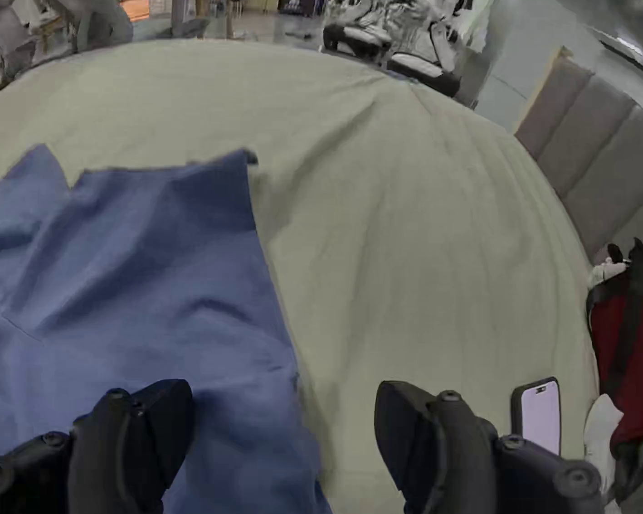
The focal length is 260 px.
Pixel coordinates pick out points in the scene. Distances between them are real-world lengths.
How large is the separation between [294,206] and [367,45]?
3311 mm

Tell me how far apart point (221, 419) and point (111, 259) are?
0.116 meters

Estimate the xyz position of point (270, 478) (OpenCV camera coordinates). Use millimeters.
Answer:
(-20, 102, 88)

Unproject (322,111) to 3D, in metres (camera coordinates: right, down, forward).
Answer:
(0.006, -0.193, 0.311)

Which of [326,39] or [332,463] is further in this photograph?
[326,39]

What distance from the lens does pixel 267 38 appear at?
246.4 centimetres

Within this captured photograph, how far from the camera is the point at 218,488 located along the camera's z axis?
0.081 meters

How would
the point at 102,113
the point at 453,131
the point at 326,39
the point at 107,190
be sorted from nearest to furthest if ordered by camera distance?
the point at 107,190 < the point at 102,113 < the point at 453,131 < the point at 326,39

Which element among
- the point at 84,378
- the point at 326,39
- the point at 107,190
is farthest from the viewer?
the point at 326,39

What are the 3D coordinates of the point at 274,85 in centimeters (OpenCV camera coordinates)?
(-6.4, -26.6, 34.0)

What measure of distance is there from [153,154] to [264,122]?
0.418 feet

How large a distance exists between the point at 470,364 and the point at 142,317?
223mm

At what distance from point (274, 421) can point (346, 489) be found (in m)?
0.062

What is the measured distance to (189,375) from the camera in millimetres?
114

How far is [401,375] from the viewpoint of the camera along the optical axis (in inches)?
5.75

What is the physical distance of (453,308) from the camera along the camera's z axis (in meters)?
0.185

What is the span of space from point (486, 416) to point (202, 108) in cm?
42.1

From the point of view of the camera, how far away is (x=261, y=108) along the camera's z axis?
0.935 feet

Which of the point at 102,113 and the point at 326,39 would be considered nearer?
the point at 102,113

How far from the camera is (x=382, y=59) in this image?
8.267 feet

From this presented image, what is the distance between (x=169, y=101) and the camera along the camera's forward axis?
0.862 feet

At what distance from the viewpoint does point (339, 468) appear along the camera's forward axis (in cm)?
10.8

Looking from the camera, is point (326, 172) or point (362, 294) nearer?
point (362, 294)
